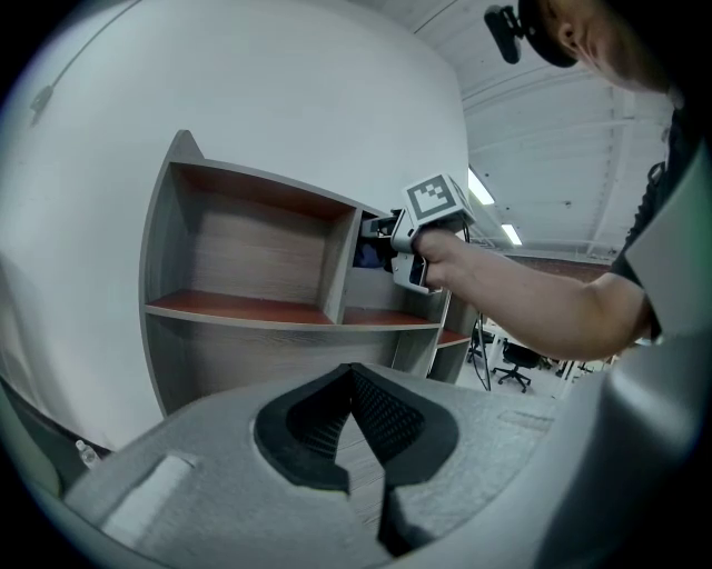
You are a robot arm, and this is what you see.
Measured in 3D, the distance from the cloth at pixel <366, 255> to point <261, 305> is 9 inches.
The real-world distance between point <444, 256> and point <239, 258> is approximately 15 inches.
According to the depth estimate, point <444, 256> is 8 inches from the camera.
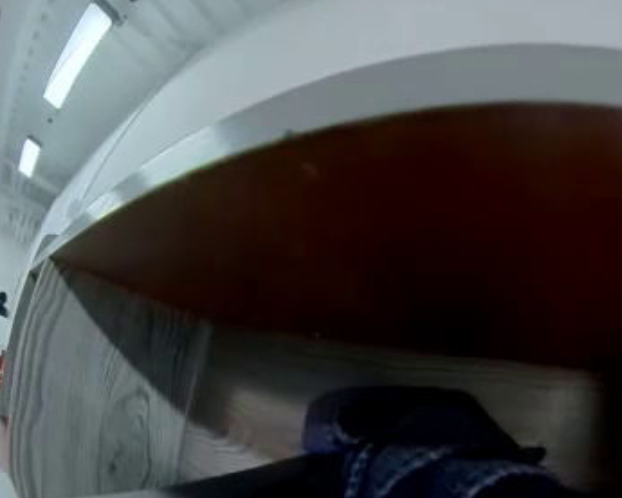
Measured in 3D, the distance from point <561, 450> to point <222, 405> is 9 inches.
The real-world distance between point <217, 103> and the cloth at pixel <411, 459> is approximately 28 inches.
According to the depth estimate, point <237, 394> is 8 inches from the camera.
